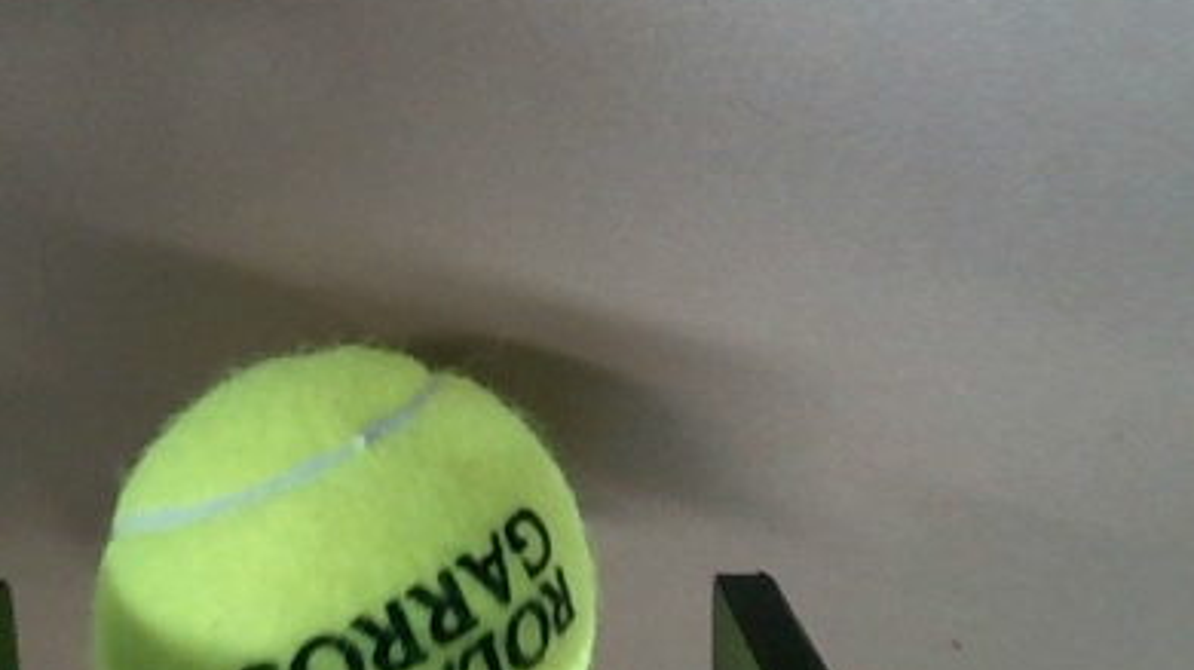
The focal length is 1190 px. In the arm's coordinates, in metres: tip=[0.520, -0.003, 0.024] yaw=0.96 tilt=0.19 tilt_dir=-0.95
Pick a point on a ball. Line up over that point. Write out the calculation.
Ball: at (347, 631)
Going straight down, the gripper lands at: (366, 610)
Offset right in the image ≈ 0.002 m
Offset up in the image ≈ 0.017 m
Image right, in the arm's axes = (cos(yaw), sin(yaw)) = (cos(0.96), sin(0.96)) = (0.574, 0.819)
Image up, in the arm's axes = (-sin(yaw), cos(yaw)) = (-0.819, 0.574)
Move = offset right × image right + offset up × image up = 0.002 × (0.574, 0.819) + 0.017 × (-0.819, 0.574) = (-0.013, 0.011) m
New position = tip + move = (0.520, -0.003) + (-0.013, 0.011) = (0.507, 0.008) m
Length of the move = √((-0.013)² + 0.011²) = 0.017 m
Already lined up (within 0.02 m)? 0.017 < 0.02, so yes
